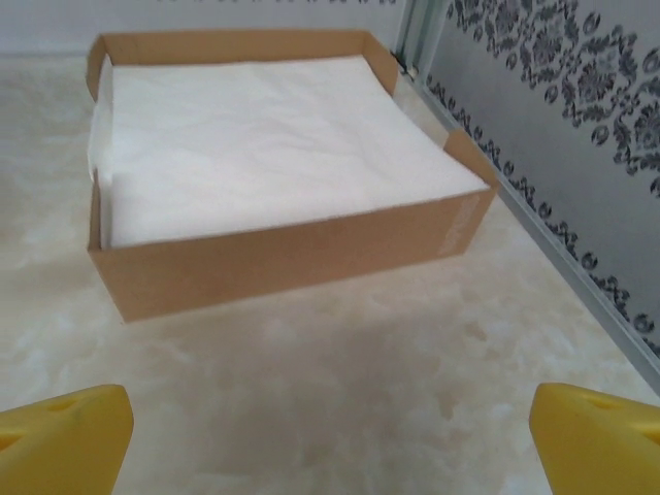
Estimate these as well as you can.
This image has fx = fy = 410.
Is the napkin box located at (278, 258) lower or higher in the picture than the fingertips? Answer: higher
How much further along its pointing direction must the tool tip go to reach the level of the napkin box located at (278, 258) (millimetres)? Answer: roughly 117 millimeters
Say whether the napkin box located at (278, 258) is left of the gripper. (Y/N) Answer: Y
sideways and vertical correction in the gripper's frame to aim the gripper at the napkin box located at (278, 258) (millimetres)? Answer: 26 millimeters left, 21 millimeters down
